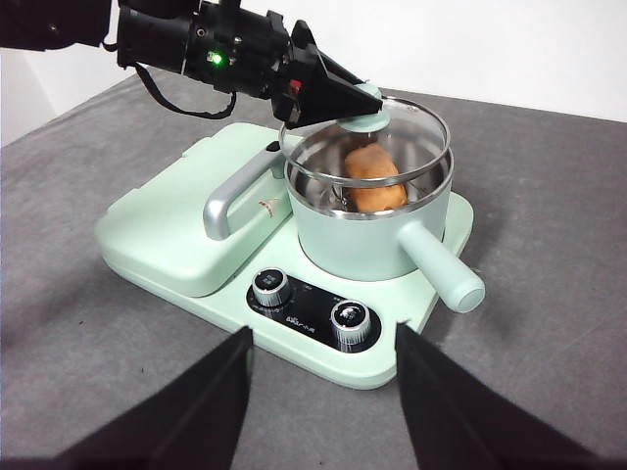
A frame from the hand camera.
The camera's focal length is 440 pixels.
* **true distance the orange-brown potato at x=372, y=171 to the steamer at x=367, y=235:** 6.8 centimeters
* **nearest pick (the point at x=153, y=305, the steamer at x=367, y=235):** the steamer at x=367, y=235
* **farther object (the point at x=43, y=366 | the point at x=53, y=149):** the point at x=53, y=149
* **viewer distance to the orange-brown potato at x=372, y=171:** 40.4 centimeters
* **depth at the point at x=451, y=347:** 41.3 centimeters
* **the point at x=153, y=305 to the point at x=518, y=139 straight line:** 54.1 centimeters
* **the point at x=518, y=139 vs the point at x=514, y=420 farther:** the point at x=518, y=139
